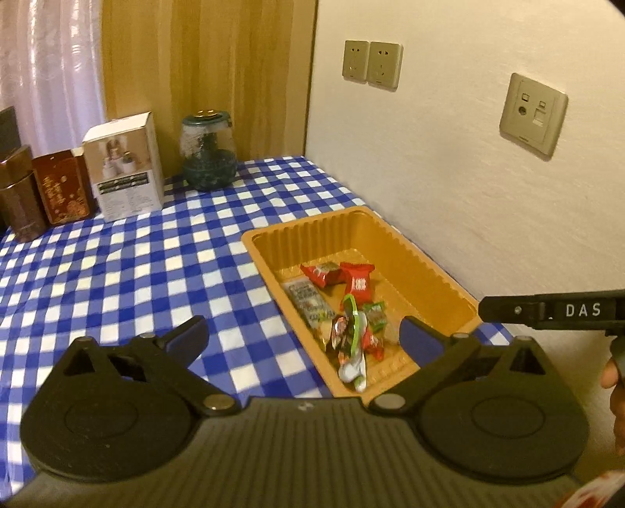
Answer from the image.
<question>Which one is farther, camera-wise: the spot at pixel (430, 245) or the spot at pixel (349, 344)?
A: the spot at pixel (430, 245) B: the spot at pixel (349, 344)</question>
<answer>A: the spot at pixel (430, 245)</answer>
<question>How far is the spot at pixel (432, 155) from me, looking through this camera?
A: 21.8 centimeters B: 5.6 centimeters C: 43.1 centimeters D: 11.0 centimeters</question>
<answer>C: 43.1 centimeters</answer>
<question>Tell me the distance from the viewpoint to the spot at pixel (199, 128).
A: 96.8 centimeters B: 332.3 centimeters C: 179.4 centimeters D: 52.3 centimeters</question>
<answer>D: 52.3 centimeters</answer>
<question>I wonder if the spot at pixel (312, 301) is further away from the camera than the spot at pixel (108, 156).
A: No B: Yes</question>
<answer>A: No</answer>
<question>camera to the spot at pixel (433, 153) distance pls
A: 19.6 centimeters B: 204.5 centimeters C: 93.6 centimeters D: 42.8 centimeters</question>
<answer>D: 42.8 centimeters</answer>
